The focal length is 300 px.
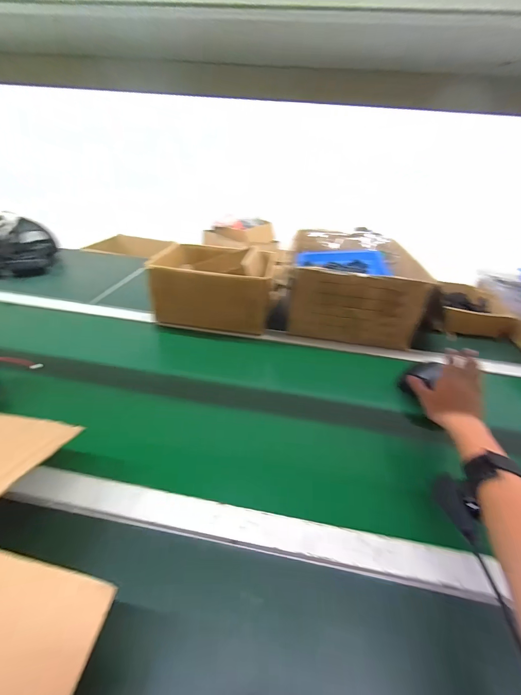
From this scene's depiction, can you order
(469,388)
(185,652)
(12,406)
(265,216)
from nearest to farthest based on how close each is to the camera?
(185,652)
(469,388)
(12,406)
(265,216)

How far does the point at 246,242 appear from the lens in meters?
1.89

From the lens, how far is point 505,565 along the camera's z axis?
27.2cm

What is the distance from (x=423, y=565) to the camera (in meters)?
0.35

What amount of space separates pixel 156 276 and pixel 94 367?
25.7cm

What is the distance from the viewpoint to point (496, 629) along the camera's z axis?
29.1cm

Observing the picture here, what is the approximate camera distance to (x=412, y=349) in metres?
0.74

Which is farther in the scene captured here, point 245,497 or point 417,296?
point 245,497

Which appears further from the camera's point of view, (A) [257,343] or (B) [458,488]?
(A) [257,343]

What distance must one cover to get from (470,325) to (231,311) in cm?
78.3

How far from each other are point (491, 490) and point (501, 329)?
716 mm

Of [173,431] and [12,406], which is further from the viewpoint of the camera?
[173,431]

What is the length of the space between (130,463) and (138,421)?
0.10m

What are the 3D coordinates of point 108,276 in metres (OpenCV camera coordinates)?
(-0.600, -0.281, 1.179)

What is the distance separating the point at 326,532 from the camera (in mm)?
362

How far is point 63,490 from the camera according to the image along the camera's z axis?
363mm

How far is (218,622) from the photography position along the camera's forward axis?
407mm

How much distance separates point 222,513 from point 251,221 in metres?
1.80

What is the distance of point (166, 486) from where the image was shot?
79.3 cm

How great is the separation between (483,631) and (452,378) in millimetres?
301

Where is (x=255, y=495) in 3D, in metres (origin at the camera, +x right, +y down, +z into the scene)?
(-0.014, 0.410, 0.828)

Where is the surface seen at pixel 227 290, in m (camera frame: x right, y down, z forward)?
(-0.078, -0.135, 0.704)

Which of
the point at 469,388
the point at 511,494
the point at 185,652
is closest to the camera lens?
the point at 511,494
